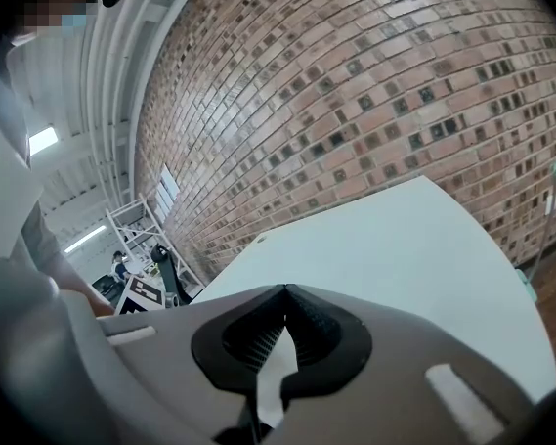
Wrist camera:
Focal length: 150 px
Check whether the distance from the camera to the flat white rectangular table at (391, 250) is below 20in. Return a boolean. true
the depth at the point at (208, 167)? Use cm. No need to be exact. In this image, the depth of the point at (208, 167) is roughly 80cm.
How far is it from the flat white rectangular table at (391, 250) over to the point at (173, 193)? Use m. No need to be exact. The real-world distance between the flat white rectangular table at (391, 250) and the point at (173, 193) is approximately 1.58m.
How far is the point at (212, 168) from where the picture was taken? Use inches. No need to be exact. The depth of the point at (212, 168) is 31in.
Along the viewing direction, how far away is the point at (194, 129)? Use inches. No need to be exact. The point at (194, 129) appears at a camera distance of 28in.
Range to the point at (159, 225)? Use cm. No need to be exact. The point at (159, 225) is at a depth of 200cm.
